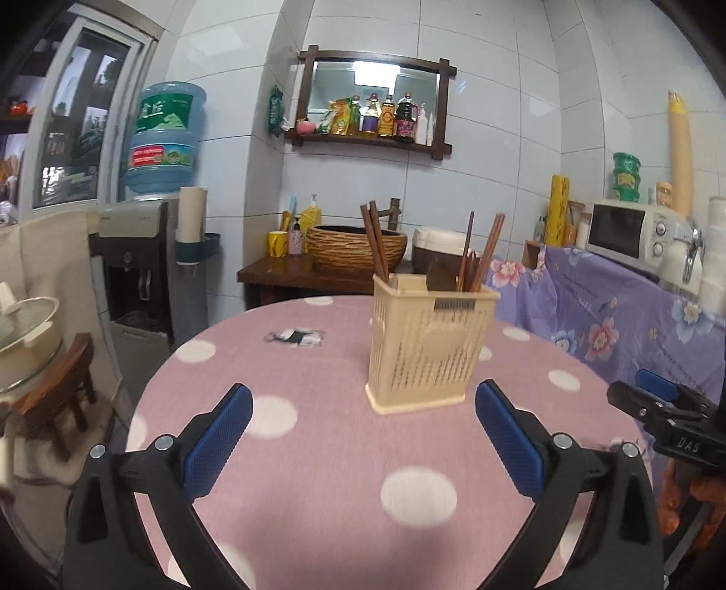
**Question:** How far does pixel <208, 248> lie from the point of view of this shot? Answer in a sentence.
**Answer:** Along the camera's viewing axis, pixel <208, 248> is 76.7 cm out.

**Question:** Please determine how far apart pixel <426, 404> and pixel <538, 398> are. Answer in a sentence.
**Answer:** Pixel <538, 398> lies at a distance from pixel <426, 404> of about 19.4 cm.

**Question:** Which of pixel <192, 383> and pixel <556, 336> is at the greater distance from the camera? Answer in a sentence.
**Answer:** Of pixel <192, 383> and pixel <556, 336>, the one sitting further away is pixel <556, 336>.

**Question:** does pixel <499, 180> sit closer to the lens than pixel <426, 404> does
**Answer:** No.

**Question:** Does pixel <317, 81> sit beyond the 71 cm mark from the camera?
**Answer:** Yes.

**Question:** Range to pixel <538, 398>? Answer in a sentence.
**Answer:** Seen from the camera, pixel <538, 398> lies at a depth of 35.3 cm.

